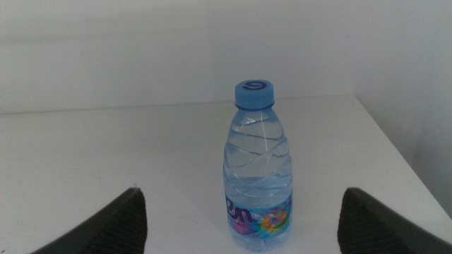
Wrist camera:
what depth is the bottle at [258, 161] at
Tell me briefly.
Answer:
Looks like 26.5 cm.
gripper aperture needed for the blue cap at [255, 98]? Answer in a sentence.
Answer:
I'd put it at 3.0 cm.
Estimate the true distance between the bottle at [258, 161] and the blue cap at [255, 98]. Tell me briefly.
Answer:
5.4 cm
